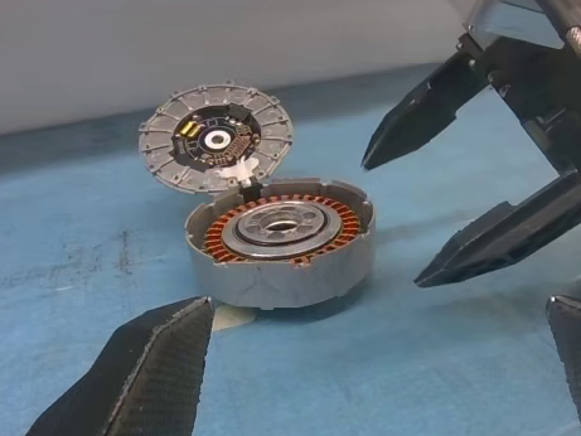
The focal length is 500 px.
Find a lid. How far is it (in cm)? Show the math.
Position in the image: (218, 137)
Endpoints: (142, 154), (290, 121)
Apparent size = sqrt((290 - 142)^2 + (154 - 121)^2) = 152 px
Real size ≈ 9.2 cm
Depth = focal length * real size / apparent size = 500 * 9.2 / 152 = 30.3 cm
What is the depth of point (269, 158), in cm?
29.6
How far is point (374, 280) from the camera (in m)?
0.26
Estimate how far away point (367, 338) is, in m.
0.22
